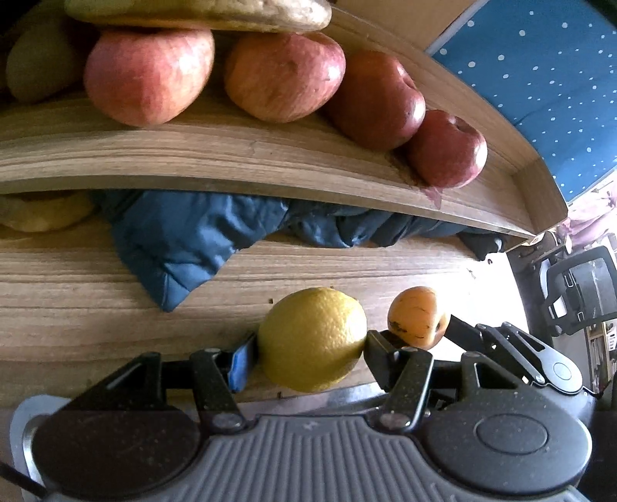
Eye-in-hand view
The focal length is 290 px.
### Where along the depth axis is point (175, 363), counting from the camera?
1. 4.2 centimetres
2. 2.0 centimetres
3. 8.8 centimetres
3

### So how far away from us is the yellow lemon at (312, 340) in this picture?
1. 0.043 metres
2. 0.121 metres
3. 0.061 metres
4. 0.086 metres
2

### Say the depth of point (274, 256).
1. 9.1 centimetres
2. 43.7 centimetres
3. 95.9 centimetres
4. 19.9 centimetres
4

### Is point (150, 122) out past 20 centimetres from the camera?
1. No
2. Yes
1

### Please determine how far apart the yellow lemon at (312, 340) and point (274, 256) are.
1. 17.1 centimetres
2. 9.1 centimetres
2

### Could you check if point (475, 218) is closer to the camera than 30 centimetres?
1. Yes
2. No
1

